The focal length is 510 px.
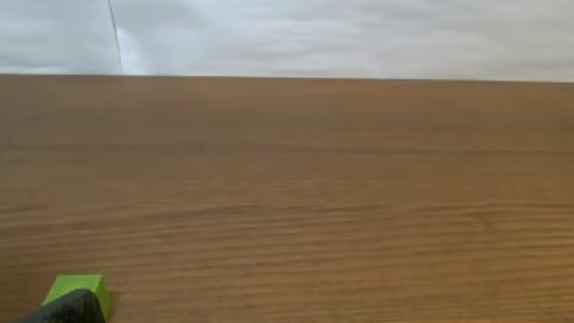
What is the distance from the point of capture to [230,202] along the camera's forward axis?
420 mm

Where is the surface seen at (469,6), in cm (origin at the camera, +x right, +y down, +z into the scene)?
(21.1, -17.9, 56.7)

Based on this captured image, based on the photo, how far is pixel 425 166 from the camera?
453 millimetres

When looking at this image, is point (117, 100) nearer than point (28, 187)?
No

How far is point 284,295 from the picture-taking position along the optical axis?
33.1 cm

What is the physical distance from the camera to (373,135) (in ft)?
1.652

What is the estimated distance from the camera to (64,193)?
1.446ft

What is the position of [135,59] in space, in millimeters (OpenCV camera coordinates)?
(-180, -123, 640)

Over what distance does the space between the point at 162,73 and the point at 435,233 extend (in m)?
0.413

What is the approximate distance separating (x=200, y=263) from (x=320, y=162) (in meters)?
0.154

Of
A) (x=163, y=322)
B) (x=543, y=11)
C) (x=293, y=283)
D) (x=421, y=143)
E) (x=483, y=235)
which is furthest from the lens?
(x=543, y=11)

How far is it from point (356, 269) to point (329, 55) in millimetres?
336

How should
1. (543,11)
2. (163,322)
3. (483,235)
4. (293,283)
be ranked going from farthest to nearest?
(543,11) > (483,235) > (293,283) > (163,322)

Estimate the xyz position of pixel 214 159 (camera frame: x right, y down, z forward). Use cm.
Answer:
(-6.4, -0.2, 47.7)

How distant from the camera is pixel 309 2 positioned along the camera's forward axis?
0.584 meters

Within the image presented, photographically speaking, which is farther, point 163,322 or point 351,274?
point 351,274

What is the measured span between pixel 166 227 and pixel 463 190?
24.2 centimetres

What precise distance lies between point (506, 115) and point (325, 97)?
0.668ft

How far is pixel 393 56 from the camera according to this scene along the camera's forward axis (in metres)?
0.609

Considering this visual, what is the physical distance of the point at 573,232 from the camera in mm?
367

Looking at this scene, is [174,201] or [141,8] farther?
[141,8]

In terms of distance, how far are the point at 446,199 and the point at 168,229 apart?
22.2 centimetres

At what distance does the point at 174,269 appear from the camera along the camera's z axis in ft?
1.170
